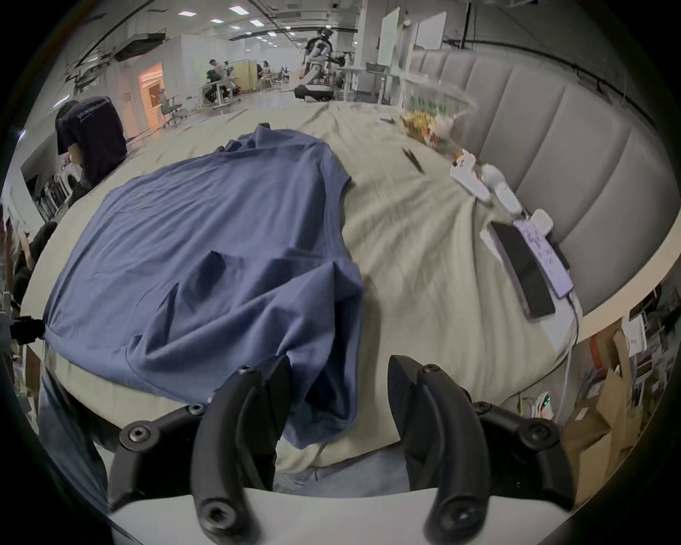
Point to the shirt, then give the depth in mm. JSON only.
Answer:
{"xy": [203, 239], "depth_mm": 214}

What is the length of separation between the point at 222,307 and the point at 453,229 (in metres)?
0.297

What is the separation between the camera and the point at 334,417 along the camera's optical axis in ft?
0.480

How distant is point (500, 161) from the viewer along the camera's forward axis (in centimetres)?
34.8

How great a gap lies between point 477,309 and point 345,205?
205 millimetres

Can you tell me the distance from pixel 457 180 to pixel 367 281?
0.320 meters

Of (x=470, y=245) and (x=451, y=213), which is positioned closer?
(x=470, y=245)

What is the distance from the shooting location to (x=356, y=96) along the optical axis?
331.4 centimetres

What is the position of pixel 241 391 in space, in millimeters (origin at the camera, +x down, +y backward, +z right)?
(57, -78, -47)

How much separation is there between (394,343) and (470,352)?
0.080 m

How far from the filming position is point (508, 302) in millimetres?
190

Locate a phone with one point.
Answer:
(523,269)

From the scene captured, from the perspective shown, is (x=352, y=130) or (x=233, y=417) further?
(x=352, y=130)

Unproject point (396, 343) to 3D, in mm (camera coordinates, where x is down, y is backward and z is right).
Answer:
(61, -164, 48)

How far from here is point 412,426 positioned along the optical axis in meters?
0.085

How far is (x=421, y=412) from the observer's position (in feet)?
0.262

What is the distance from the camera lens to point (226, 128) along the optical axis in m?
0.490

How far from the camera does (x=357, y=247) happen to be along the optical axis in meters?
0.220

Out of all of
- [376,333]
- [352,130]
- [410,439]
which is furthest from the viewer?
[352,130]
